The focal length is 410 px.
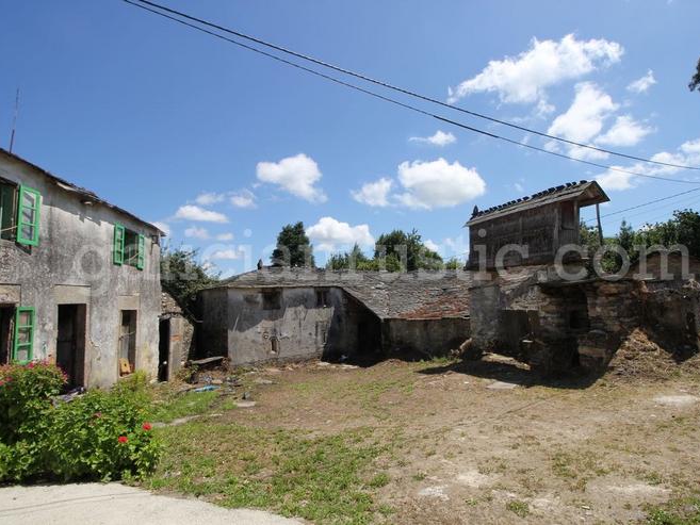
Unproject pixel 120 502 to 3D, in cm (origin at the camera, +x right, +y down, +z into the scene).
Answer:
(-275, 289, 502)

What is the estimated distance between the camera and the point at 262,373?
57.3 feet

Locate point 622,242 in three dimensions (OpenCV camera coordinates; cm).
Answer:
(2249, -166, 3347)

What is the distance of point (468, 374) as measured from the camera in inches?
497

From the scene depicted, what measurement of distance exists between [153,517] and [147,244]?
1156cm

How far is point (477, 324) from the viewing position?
15.2 m

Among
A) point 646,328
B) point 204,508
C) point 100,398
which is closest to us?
point 204,508

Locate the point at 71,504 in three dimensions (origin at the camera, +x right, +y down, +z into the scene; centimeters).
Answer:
(-326, 284, 491)

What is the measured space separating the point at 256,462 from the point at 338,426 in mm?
2439

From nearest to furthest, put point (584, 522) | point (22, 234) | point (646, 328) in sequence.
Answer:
1. point (584, 522)
2. point (22, 234)
3. point (646, 328)

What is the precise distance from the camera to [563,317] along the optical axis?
11530 millimetres

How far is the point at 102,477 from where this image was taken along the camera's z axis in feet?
18.8

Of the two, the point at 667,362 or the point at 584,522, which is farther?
the point at 667,362

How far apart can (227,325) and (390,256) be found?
27104 mm

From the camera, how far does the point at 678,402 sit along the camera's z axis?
25.5 ft

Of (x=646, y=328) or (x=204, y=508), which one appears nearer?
(x=204, y=508)

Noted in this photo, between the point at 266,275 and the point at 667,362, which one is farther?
the point at 266,275

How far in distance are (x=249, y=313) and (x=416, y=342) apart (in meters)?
7.51

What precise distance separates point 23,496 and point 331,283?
16155 mm

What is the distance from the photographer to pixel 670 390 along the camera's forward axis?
27.9ft

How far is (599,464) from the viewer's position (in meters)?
5.34

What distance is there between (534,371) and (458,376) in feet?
7.05

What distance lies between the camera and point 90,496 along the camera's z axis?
514 centimetres
